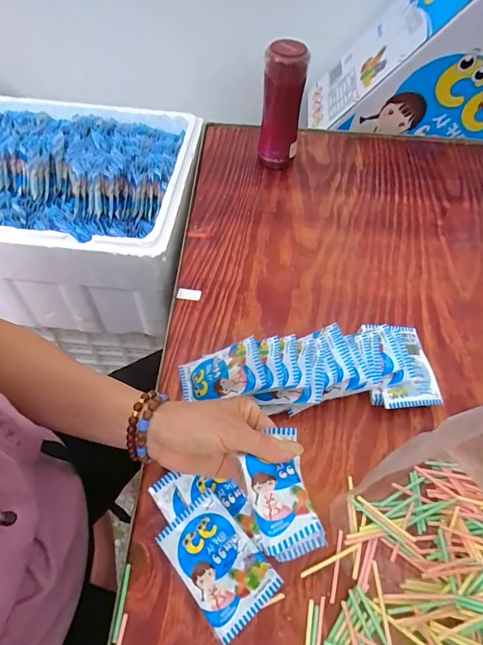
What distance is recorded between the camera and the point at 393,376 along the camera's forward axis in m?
0.445

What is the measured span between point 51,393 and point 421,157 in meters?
0.736

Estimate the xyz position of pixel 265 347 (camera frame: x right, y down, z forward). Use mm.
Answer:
(28, 29, 461)

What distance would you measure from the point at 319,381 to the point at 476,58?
2.141 feet

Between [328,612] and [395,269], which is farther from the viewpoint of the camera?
[395,269]

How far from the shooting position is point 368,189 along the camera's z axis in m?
0.702

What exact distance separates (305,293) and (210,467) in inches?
11.60

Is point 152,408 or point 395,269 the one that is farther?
point 395,269

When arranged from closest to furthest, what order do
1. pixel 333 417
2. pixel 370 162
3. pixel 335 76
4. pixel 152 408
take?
pixel 152 408 → pixel 333 417 → pixel 370 162 → pixel 335 76

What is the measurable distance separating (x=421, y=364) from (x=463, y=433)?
178 mm

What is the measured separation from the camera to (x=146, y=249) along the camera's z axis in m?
0.558

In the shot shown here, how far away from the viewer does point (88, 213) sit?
0.762 m

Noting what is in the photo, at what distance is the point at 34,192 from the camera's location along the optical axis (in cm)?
78.7

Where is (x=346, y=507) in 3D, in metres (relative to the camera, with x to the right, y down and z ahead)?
(0.104, 0.184, 0.390)

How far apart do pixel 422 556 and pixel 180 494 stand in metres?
0.240

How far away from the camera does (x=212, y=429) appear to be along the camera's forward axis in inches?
12.58

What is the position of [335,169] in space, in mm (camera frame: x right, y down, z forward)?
(173, -281, 720)

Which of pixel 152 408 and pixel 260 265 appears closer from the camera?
pixel 152 408

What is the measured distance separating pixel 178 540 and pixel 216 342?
0.229 metres

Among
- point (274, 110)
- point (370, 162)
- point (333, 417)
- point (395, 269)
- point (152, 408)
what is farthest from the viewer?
point (370, 162)

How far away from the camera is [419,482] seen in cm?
41.1

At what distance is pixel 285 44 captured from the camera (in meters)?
0.574

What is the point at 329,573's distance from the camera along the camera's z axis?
373mm
